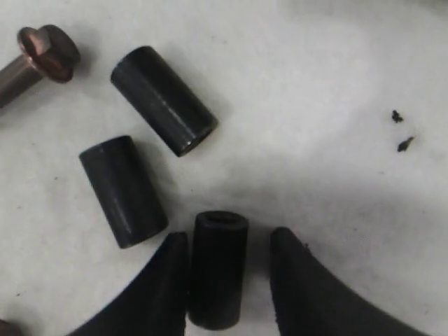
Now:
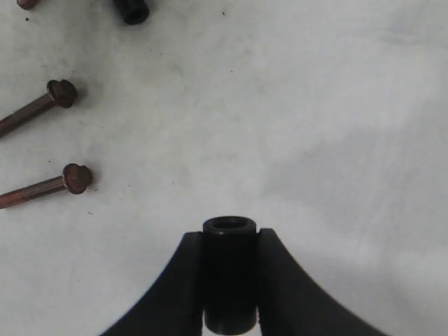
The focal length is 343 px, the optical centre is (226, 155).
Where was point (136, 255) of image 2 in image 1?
out of view
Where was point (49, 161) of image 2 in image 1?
out of view
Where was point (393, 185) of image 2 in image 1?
out of view
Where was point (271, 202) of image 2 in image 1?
out of view
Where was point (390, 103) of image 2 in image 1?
out of view
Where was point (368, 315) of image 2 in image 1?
out of view
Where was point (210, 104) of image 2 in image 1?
out of view
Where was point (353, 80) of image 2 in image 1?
out of view
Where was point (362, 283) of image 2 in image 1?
out of view
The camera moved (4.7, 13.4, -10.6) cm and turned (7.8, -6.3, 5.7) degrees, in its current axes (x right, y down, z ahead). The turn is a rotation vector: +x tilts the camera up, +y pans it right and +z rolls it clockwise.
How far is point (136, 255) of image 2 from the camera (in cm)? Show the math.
In image 1: out of view, so can't triangulate
Estimated depth ≈ 21.8 cm
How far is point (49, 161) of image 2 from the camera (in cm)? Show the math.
In image 1: out of view, so can't triangulate
Estimated depth ≈ 23.4 cm
